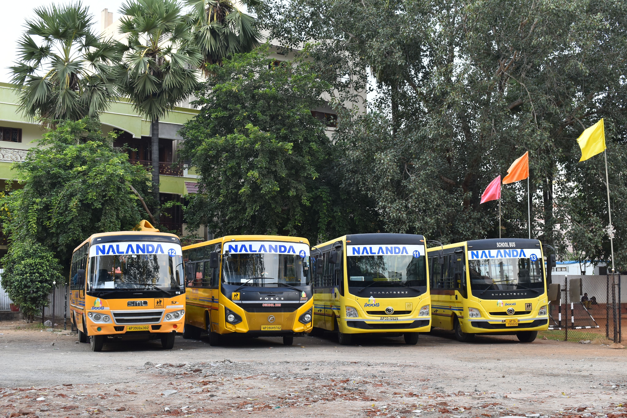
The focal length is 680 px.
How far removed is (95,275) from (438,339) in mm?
10436

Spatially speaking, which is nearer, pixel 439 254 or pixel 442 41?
pixel 439 254

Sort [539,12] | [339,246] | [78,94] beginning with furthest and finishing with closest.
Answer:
[78,94] > [539,12] > [339,246]

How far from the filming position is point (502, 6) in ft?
75.6

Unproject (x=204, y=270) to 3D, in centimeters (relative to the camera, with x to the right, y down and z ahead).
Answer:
(-304, 171, 1878)

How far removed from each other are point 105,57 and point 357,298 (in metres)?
16.3

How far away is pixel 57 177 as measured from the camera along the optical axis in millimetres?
24422

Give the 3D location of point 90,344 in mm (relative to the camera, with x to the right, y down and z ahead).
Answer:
(-5841, 3564, 17719)

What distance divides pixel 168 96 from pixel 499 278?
15.6 metres

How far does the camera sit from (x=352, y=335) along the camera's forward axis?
1923 cm

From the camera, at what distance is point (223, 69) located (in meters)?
27.2

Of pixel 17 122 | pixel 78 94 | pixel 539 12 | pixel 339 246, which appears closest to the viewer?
pixel 339 246

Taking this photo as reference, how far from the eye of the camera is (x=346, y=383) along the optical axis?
33.2 ft

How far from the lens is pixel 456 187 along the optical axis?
1040 inches

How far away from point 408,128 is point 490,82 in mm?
4807

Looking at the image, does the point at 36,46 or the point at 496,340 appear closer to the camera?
the point at 496,340

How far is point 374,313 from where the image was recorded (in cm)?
1698

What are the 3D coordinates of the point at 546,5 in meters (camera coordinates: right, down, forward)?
(7.56, -6.62, 21.95)

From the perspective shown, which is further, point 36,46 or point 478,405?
point 36,46

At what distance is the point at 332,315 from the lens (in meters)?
18.6

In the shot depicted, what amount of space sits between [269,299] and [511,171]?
10097 mm

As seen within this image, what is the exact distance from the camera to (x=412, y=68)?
2747cm

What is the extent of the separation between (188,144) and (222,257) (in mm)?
11994
